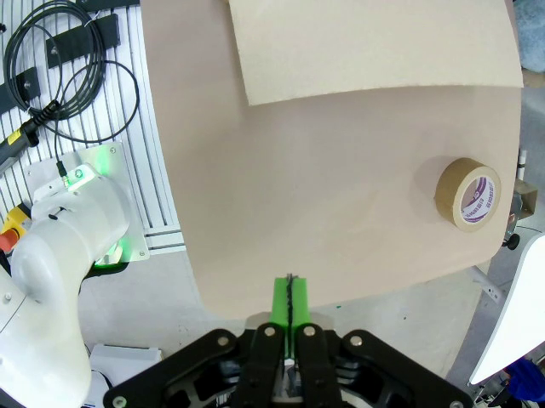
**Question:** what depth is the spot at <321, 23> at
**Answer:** 23.3 centimeters.

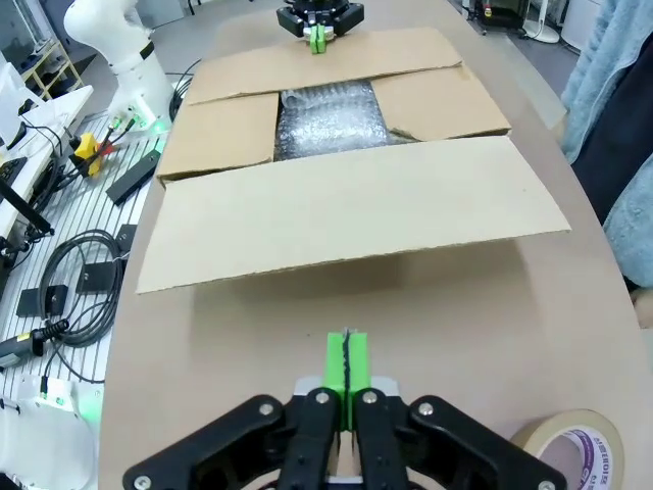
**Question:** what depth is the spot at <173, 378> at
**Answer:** 33.2 centimeters.

